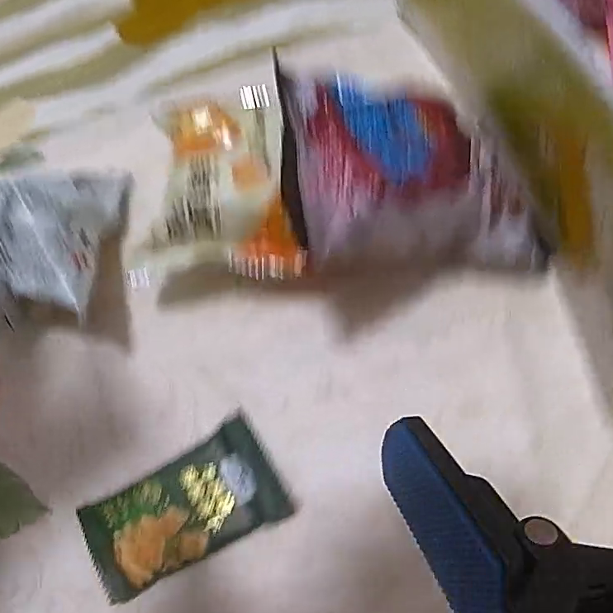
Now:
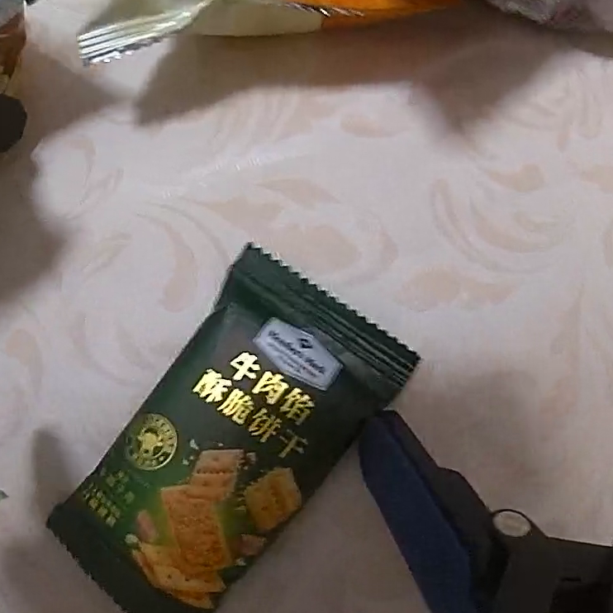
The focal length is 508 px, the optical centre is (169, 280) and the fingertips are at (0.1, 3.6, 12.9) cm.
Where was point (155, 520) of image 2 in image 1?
[134, 536]
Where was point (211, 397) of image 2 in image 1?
[186, 480]
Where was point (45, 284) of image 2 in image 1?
[93, 395]
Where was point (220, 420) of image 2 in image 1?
[185, 494]
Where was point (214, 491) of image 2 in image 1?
[167, 529]
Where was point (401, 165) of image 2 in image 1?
[304, 355]
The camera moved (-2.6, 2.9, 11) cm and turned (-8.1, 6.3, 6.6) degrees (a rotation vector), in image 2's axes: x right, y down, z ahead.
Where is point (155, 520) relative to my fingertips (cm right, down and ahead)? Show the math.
Match in image 1: (134, 536)
Lens distortion: too large to triangulate
Depth by eye ≈ 12.1 cm
Right of the camera ≈ -0.4 cm
Down from the camera ≈ 6.2 cm
From the fingertips = (right, down, depth) − fingertips = (-0.4, 6.2, 12.1) − (0.1, 3.6, 12.9) = (-0.5, 2.6, -0.8) cm
Would the fingertips close on that exact spot? no
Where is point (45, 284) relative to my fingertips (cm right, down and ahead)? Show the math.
Match in image 1: (93, 395)
Lens distortion: too large to triangulate
Depth by eye ≈ 15.8 cm
Right of the camera = (x − centre x) × depth ÷ focal length = (45 − 169) × 15.8 ÷ 508 = -3.9 cm
Down from the camera = (y − centre y) × depth ÷ focal length = (284 − 280) × 15.8 ÷ 508 = 0.1 cm
From the fingertips = (right, down, depth) − fingertips = (-3.9, 0.1, 15.8) − (0.1, 3.6, 12.9) = (-4.0, -3.5, 2.9) cm
Would the fingertips close on that exact spot? no
